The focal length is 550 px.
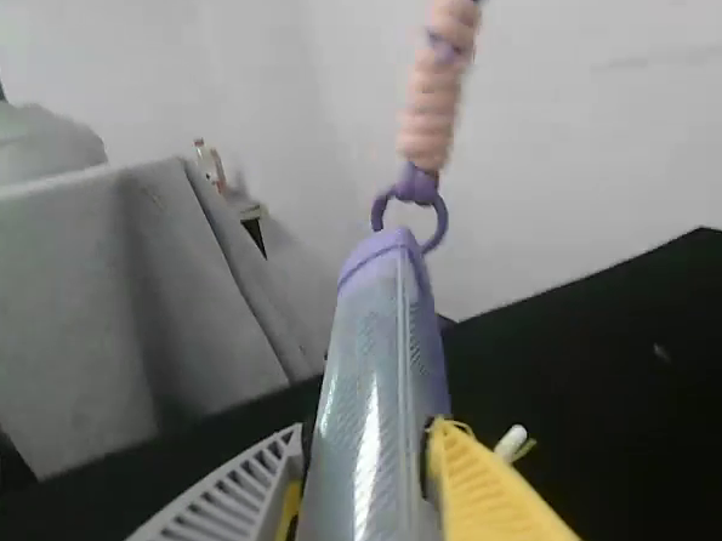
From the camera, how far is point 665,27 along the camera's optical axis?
0.787m

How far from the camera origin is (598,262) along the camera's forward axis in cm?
105.0

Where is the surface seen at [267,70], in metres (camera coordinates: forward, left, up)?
(1.735, 0.294, 0.628)

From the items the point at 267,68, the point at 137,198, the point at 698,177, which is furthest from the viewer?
the point at 267,68

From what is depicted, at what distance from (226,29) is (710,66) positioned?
4.528 feet

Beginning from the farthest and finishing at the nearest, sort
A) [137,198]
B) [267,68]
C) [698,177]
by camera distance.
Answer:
1. [267,68]
2. [698,177]
3. [137,198]

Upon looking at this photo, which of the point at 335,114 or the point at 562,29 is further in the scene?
the point at 335,114

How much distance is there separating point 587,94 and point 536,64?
14.5 cm

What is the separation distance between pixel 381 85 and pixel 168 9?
2.259 feet

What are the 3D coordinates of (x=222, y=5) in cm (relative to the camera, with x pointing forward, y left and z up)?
(167.8, 42.1, 80.6)

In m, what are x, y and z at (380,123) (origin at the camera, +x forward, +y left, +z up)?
(1.782, -0.062, 0.474)

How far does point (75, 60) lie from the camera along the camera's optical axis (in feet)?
5.502

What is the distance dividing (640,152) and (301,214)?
1.182 metres

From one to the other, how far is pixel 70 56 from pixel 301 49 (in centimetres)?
70.5

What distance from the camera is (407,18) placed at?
1535 millimetres

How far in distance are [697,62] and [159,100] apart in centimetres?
149.7

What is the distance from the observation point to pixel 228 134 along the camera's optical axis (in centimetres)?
179.0

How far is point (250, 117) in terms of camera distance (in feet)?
5.823

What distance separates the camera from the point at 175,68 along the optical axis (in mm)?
1723

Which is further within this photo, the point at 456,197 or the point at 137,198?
the point at 456,197

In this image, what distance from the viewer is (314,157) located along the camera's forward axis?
5.950ft

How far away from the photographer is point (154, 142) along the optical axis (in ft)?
5.860

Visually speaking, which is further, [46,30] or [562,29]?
[46,30]
